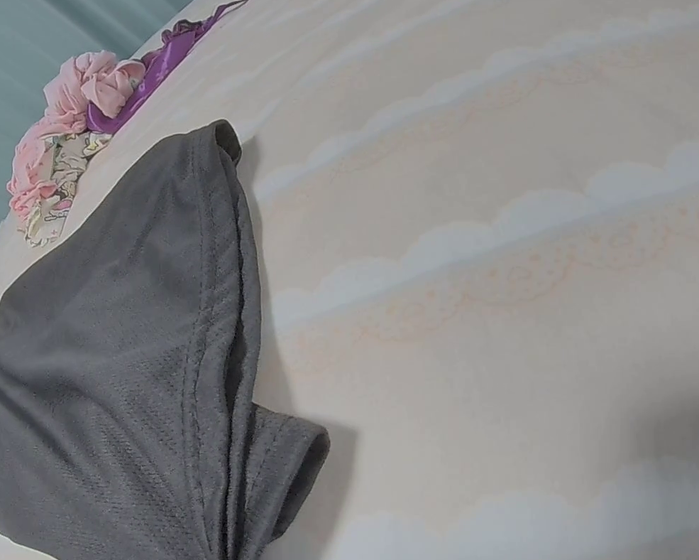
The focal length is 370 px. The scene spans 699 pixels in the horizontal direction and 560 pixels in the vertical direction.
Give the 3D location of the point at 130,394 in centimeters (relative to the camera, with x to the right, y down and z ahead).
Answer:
(-7.5, 3.8, 10.8)

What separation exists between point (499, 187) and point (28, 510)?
0.736 ft

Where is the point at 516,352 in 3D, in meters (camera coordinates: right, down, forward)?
(0.040, 0.015, 0.088)

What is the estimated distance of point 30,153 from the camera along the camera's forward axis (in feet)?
1.294

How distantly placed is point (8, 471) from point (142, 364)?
0.372 feet

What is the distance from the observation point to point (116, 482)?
0.090 m

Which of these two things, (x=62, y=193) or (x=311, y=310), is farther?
(x=62, y=193)

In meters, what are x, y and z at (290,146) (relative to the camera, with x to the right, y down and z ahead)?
(-0.026, -0.067, 0.186)

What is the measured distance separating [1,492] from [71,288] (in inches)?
4.99

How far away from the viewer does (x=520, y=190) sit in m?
0.115

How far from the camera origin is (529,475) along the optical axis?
0.233ft

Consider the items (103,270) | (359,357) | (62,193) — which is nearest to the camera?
(359,357)

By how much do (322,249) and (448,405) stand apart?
0.231 feet

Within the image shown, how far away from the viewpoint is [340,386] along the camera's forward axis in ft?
0.328

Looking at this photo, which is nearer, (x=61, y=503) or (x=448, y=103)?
(x=61, y=503)

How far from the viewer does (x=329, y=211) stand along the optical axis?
0.145 metres

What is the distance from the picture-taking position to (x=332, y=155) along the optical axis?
0.165m

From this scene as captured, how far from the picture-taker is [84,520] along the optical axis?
86 millimetres

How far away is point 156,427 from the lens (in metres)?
0.098

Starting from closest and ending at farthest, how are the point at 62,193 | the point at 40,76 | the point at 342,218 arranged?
the point at 342,218 → the point at 62,193 → the point at 40,76

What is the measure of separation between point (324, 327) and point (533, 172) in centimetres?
8.0

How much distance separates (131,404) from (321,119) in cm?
15.7

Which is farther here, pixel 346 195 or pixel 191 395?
pixel 346 195
